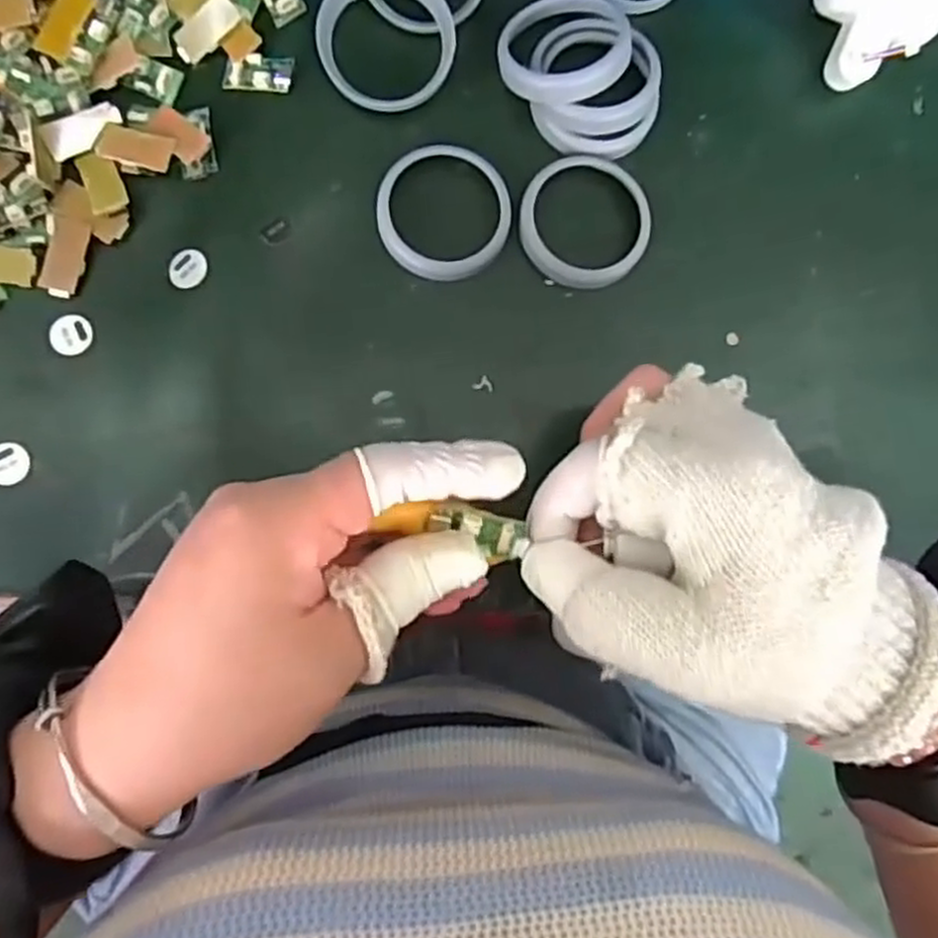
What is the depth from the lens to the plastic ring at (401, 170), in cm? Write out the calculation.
Edges: (443, 143), (443, 283)
Physical size parallel to the image plane: about 6.1 cm
Size in the image = 283 - 143 = 140 px
Focal length: about 790 px
Distance from the camera = focal length * physical size / size in the image = 790 * 6.1 / 140 = 34.4 cm
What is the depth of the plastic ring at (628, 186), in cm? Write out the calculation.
Edges: (585, 155), (585, 290)
Physical size parallel to the image plane: about 6.1 cm
Size in the image = 290 - 155 = 135 px
Distance from the camera = focal length * physical size / size in the image = 790 * 6.1 / 135 = 35.7 cm
